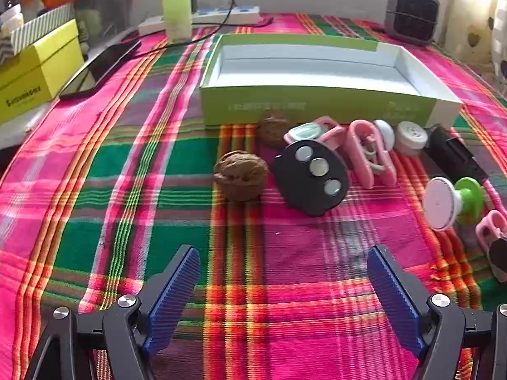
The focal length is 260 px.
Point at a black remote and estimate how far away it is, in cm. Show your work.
Pixel: (311, 177)
Edges: (289, 145), (332, 208)
Size in pixels = sqrt((332 - 289)**2 + (208 - 145)**2) = 76 px
Physical size ~ 4.6 cm
Distance = focal length * physical size / size in pixels = 260 * 4.6 / 76 = 15.7 cm
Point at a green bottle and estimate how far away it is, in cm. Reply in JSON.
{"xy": [177, 0], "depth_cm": 30.6}
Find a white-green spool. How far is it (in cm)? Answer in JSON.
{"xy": [455, 201], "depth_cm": 12.5}
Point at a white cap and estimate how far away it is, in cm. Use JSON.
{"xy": [410, 138], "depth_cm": 18.0}
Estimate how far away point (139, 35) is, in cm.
41.8
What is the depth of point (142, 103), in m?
0.230
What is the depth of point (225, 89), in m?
0.179
